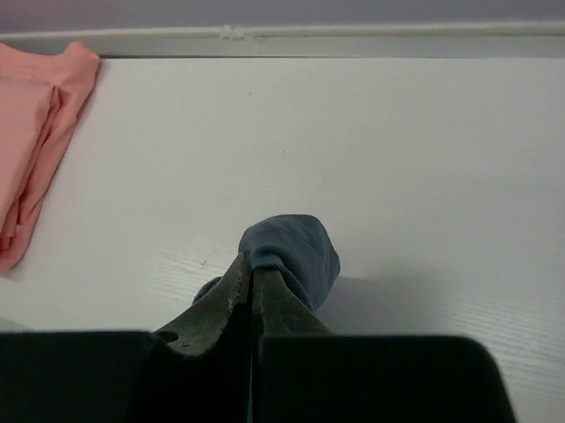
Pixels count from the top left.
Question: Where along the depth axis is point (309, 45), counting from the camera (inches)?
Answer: approx. 14.1 inches

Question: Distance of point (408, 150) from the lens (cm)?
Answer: approx. 30.3 centimetres

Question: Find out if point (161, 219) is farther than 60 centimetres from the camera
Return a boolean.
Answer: false

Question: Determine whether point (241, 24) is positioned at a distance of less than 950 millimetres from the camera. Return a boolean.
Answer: true

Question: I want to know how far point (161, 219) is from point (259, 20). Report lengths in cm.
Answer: approx. 20.5 centimetres

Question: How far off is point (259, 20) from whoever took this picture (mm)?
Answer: approx. 375 millimetres

